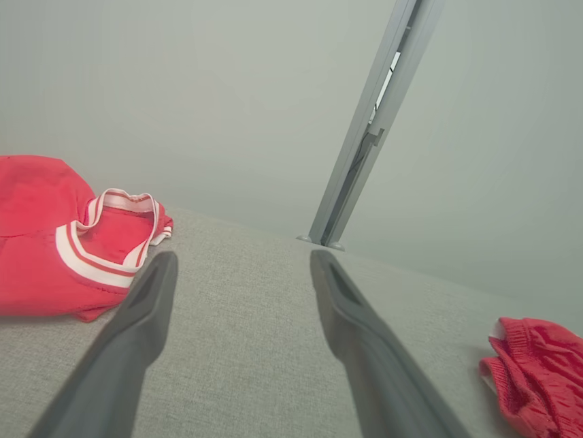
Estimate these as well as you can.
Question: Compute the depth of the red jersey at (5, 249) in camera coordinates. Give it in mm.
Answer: 216 mm

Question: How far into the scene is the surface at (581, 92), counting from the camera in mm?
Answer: 626 mm

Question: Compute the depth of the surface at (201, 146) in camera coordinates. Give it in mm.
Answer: 665 mm

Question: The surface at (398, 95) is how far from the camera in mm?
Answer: 636 mm

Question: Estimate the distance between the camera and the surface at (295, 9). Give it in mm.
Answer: 573 mm

